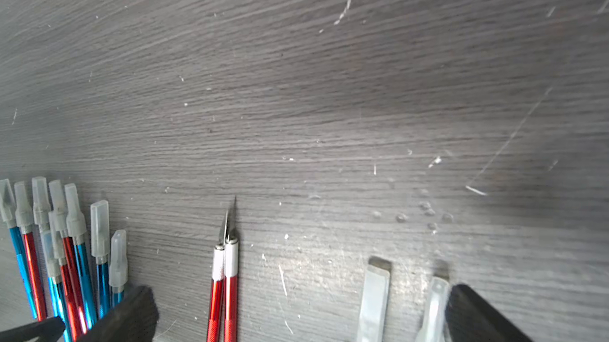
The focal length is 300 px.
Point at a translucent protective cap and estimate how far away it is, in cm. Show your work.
Location: (101, 206)
Endpoints: (99, 201), (101, 263)
Span in pixels = √((101 − 99)² + (263 − 201)²) = 62 px
Physical span ≈ 4.8 cm
Depth = focal length × physical span ÷ span in pixels = 300 × 4.8 ÷ 62 = 23.2 cm
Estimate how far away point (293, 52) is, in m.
0.15
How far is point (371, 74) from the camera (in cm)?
13.4
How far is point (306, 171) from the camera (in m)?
0.16
